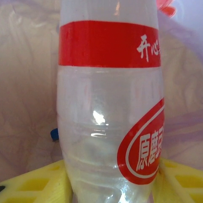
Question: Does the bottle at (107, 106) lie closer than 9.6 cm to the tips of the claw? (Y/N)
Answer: Y

